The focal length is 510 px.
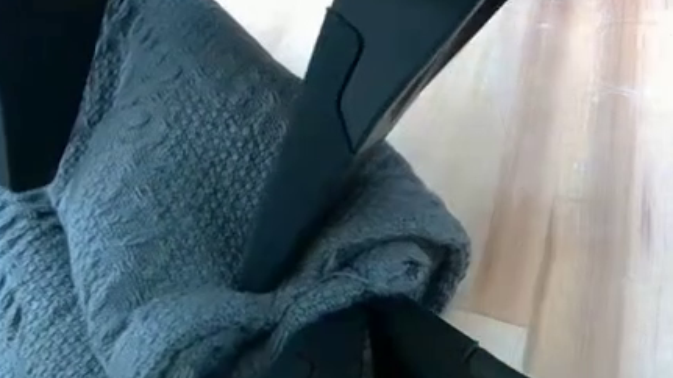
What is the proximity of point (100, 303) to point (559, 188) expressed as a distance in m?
0.120

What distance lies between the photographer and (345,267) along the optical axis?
9.2 centimetres

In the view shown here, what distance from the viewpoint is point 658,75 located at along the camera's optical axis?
0.157m

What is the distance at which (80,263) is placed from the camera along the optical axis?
0.359 ft

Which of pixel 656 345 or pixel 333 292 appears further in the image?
pixel 656 345

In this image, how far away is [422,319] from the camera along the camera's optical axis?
0.274 ft

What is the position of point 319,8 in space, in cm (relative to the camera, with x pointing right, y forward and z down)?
(-0.6, 18.5, -6.4)

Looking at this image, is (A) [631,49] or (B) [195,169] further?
(A) [631,49]

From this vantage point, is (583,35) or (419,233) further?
(583,35)

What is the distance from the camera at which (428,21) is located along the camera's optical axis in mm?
71

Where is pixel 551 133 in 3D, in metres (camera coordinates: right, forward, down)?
(0.063, 0.151, -0.016)

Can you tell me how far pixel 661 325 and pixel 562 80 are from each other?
0.077m

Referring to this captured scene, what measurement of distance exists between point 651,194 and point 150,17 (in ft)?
0.450

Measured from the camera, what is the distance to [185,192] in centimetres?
11.0

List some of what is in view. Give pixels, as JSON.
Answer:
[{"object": "roll", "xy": [291, 311]}]

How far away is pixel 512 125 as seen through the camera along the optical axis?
154mm

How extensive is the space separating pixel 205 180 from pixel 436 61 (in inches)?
2.25

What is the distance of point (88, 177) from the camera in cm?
11.4
